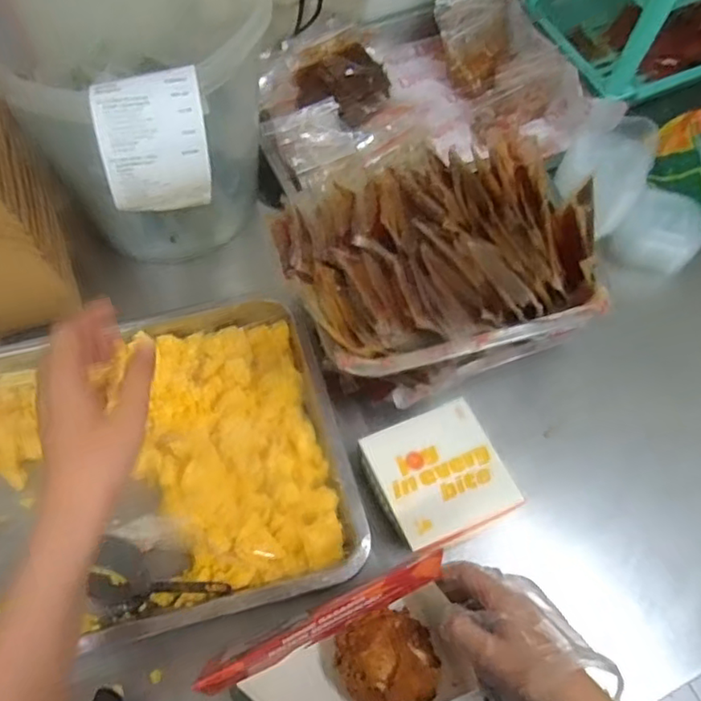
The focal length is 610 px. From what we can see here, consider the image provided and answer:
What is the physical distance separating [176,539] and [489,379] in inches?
14.32

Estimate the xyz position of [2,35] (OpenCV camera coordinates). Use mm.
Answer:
(-336, -298, 594)

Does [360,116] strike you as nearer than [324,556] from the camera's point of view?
No

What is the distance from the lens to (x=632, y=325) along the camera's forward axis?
0.671 meters

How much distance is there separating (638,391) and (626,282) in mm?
124

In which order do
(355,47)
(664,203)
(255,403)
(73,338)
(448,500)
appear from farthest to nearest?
(355,47), (664,203), (255,403), (448,500), (73,338)

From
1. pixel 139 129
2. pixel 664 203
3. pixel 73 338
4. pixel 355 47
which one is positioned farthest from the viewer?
pixel 355 47

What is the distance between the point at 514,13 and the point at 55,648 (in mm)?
886

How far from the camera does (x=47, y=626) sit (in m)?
0.306

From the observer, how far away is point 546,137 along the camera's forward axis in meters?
0.806

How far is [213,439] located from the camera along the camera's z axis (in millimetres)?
549

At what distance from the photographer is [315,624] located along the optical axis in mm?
367

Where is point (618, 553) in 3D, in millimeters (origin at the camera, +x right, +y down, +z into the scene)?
(270, 208, 611)

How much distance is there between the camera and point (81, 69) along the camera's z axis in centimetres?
66.7

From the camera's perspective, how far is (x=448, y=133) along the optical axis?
2.616 ft

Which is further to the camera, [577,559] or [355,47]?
[355,47]

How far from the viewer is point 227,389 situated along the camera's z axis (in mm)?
585

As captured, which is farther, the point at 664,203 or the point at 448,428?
the point at 664,203

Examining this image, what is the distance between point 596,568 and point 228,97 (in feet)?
1.922

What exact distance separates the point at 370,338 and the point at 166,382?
0.222m

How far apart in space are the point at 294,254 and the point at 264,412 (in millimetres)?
157

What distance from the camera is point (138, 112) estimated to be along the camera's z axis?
1.521 feet

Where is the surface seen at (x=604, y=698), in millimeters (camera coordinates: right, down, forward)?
(181, 250, 421)
